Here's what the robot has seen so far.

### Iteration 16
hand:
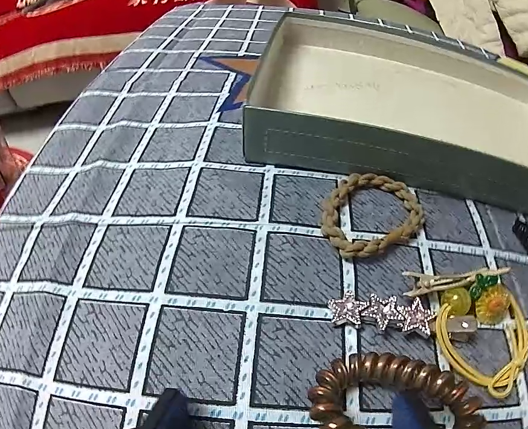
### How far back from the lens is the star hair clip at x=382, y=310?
14.0 centimetres

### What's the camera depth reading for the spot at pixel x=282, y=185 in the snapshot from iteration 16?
19.6 centimetres

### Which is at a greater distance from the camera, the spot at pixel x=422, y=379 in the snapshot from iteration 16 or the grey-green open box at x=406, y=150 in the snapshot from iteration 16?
the grey-green open box at x=406, y=150 in the snapshot from iteration 16


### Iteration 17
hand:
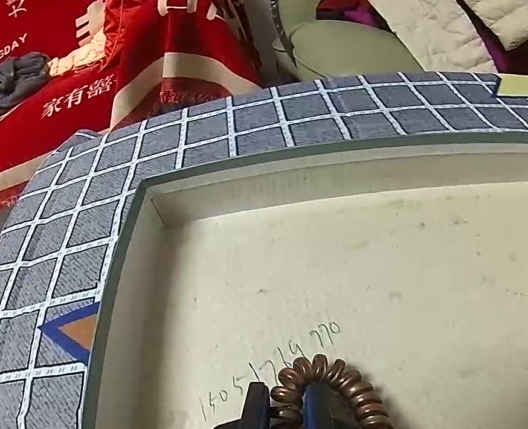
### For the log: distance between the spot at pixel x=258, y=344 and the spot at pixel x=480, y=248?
11.6 centimetres

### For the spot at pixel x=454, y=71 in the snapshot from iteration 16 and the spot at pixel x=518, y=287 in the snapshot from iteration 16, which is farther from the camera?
the spot at pixel x=454, y=71 in the snapshot from iteration 16

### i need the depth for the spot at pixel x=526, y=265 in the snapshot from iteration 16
16.8 centimetres

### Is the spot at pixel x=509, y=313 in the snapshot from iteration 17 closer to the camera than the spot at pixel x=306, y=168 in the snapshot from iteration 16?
yes

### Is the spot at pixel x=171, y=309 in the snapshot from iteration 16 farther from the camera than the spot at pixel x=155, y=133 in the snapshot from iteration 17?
no

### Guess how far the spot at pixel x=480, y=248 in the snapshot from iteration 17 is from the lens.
16.0 centimetres

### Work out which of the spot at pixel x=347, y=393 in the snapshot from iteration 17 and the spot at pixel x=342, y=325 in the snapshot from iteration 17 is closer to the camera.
the spot at pixel x=347, y=393 in the snapshot from iteration 17

